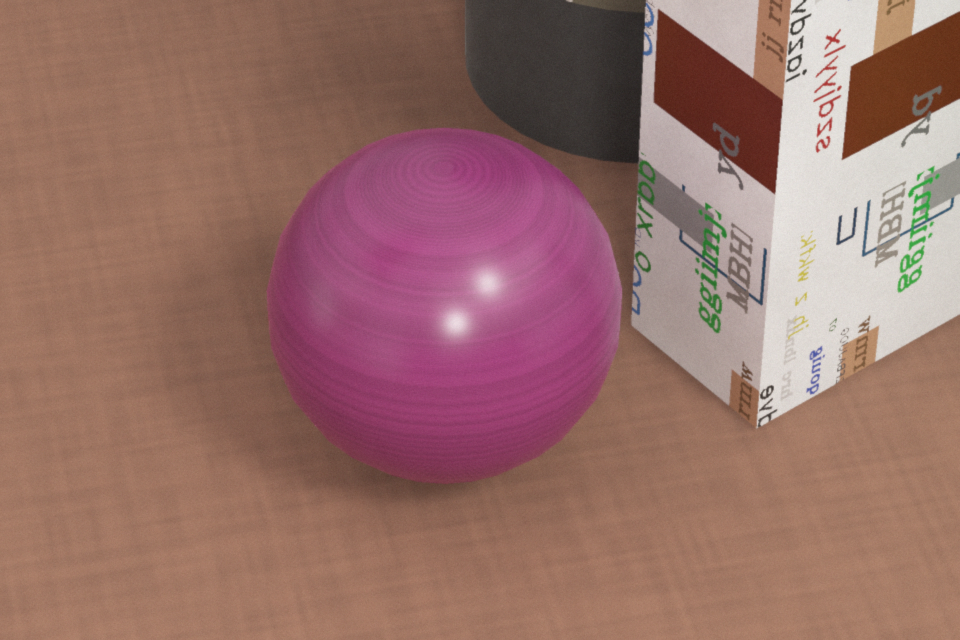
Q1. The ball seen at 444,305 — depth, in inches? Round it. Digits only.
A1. 23

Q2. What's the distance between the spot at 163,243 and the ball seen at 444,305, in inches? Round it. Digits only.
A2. 5

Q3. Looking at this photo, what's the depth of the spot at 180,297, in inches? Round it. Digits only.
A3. 27

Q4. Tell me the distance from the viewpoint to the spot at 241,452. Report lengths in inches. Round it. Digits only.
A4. 25

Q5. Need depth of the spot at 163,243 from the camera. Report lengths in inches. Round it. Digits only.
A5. 27

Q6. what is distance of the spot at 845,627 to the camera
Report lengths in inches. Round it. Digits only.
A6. 24

